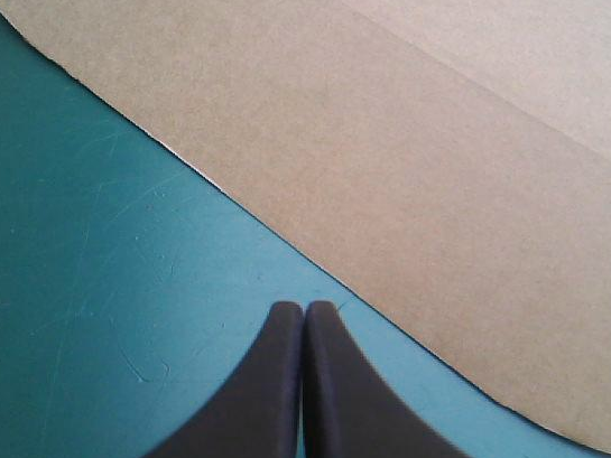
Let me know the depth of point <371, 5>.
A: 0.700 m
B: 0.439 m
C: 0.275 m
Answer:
C
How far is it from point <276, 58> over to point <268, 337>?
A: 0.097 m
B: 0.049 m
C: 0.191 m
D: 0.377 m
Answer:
C
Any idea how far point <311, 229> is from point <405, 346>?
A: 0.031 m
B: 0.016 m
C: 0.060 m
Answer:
C
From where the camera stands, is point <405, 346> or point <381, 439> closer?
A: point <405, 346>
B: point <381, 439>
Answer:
B
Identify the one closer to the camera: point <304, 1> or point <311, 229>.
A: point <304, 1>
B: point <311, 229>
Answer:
B
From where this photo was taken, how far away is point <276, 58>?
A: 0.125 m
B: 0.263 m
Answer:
B
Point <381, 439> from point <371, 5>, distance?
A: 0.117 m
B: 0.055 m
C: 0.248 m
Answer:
C
